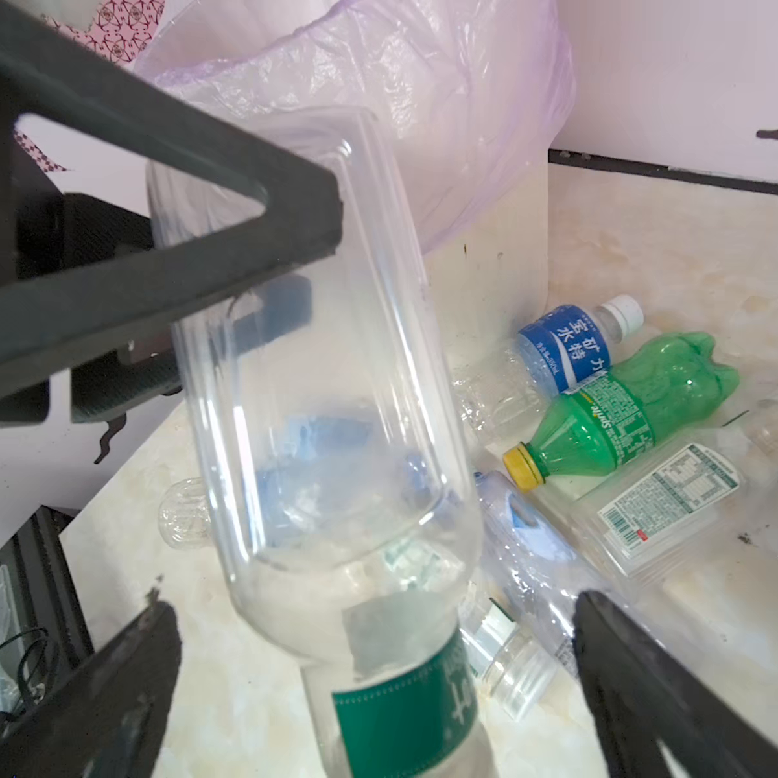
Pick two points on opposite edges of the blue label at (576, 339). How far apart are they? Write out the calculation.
Actual span ~ 4.5 cm
Endpoints: (545, 359), (598, 327)
Apparent span = sqrt((598 - 545)**2 + (359 - 327)**2) = 62 px
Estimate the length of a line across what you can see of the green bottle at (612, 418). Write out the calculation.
Actual span ~ 15.3 cm
Endpoints: (513, 478), (711, 359)
Apparent span = sqrt((711 - 513)**2 + (478 - 359)**2) = 231 px
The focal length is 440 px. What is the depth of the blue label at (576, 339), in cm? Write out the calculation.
Distance from the camera = focal length * actual span / apparent span = 440 * 4.5 / 62 = 31.9 cm
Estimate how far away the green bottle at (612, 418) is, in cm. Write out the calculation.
Distance from the camera = focal length * actual span / apparent span = 440 * 15.3 / 231 = 29.1 cm
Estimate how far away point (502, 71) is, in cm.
20.4
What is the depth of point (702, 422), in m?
0.323
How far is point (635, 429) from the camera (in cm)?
29.0
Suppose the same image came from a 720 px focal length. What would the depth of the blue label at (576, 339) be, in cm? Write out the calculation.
Distance from the camera = focal length * actual span / apparent span = 720 * 4.5 / 62 = 52.3 cm
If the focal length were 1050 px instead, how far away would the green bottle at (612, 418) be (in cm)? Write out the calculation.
Distance from the camera = focal length * actual span / apparent span = 1050 * 15.3 / 231 = 69.5 cm
